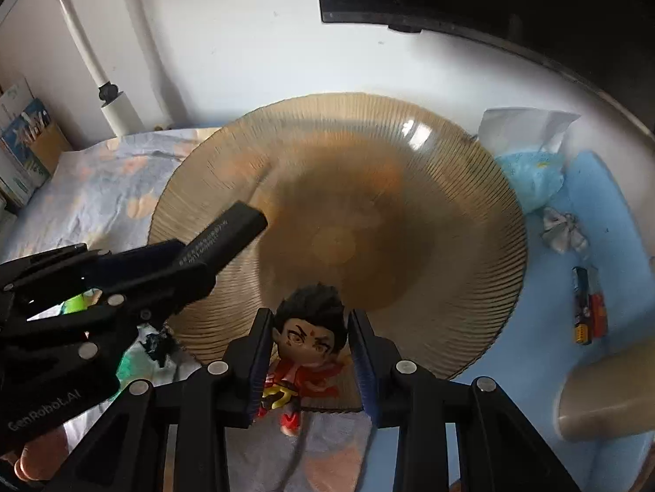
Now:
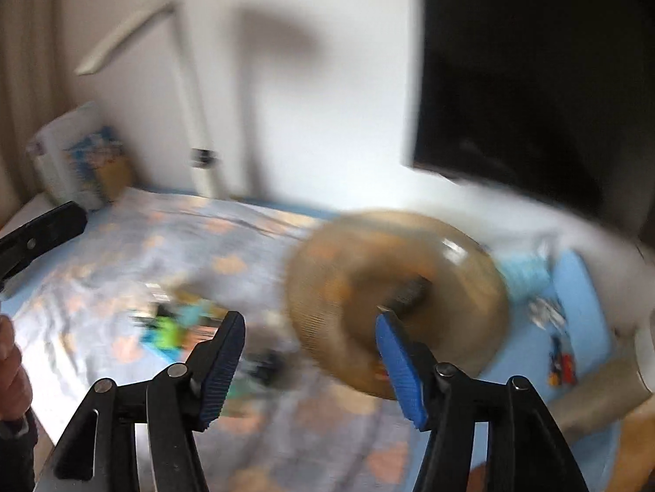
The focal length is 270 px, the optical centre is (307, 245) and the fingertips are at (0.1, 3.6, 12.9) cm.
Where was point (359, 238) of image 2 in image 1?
[283, 138]
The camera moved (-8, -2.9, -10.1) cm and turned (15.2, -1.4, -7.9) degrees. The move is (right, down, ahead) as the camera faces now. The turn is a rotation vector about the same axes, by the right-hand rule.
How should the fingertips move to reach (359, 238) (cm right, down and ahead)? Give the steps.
In image 1: (283, 138)
Lens distortion: small
With the camera's turn undone = (283, 138) rotated by (-15.2, 1.4, 7.9) degrees = (300, 213)
Disparity in x = 300 - 359 = -59 px
Pixels from centre = 300 - 307 = -7 px
Depth = (focal length × move right - pixels from centre × move ahead) / disparity = (270 × (-8) - (-7) × (-10.1)) / (-59) = (-2160 - 70.7) / (-59) = -2230.7 / (-59) = 37.8 cm
Right of the camera = (x - centre x) × depth / focal length = (359 - 307) × 37.8 / 270 = 7.3 cm
Down from the camera = (y - centre y) × depth / focal length = (238 - 245) × 37.8 / 270 = -1.0 cm
From the fingertips = (right, down, depth) - fingertips = (7.3, -1.0, 37.8) - (0.1, 3.6, 12.9) = (7.2, -4.6, 24.9) cm
Between the fingers? no
